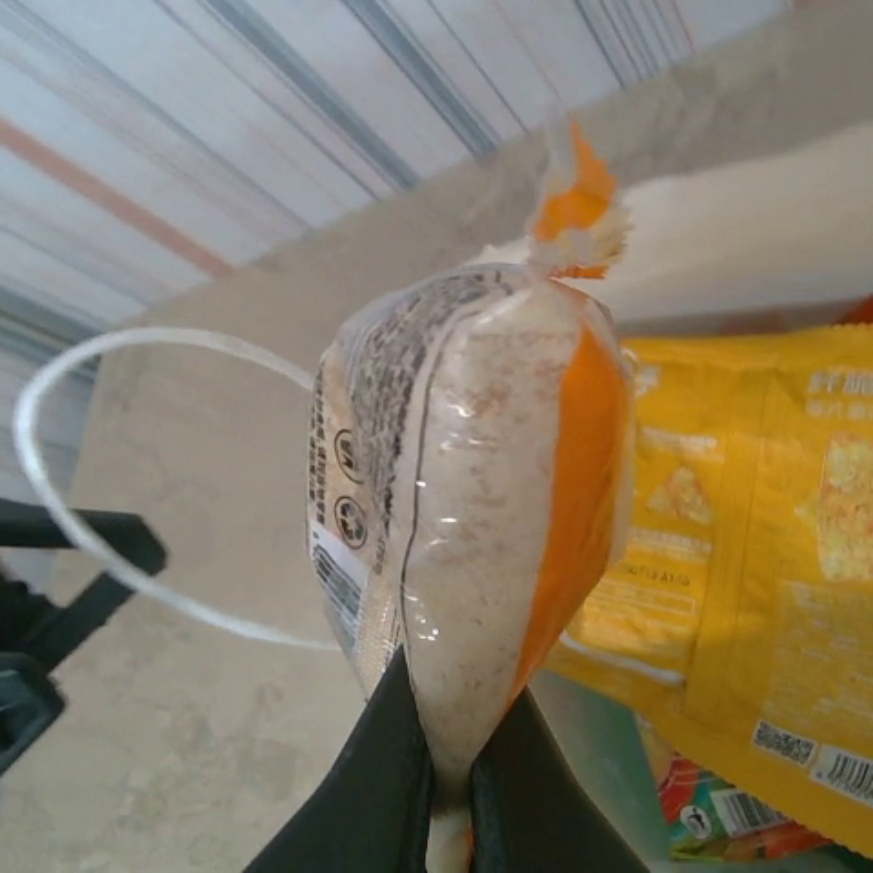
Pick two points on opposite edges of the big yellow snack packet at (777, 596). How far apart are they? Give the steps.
Real size ≈ 14.6 cm
Edges: (753, 797), (811, 329)
Size in pixels = √((811 - 753)² + (797 - 329)²) = 472 px
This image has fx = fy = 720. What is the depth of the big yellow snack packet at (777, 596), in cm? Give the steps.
Depth = focal length × real size / size in pixels = 720 × 14.6 / 472 = 22.3 cm
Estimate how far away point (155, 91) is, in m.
0.58
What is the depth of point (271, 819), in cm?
52.9
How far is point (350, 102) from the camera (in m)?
0.59
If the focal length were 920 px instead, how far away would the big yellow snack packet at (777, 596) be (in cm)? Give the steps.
Depth = focal length × real size / size in pixels = 920 × 14.6 / 472 = 28.5 cm
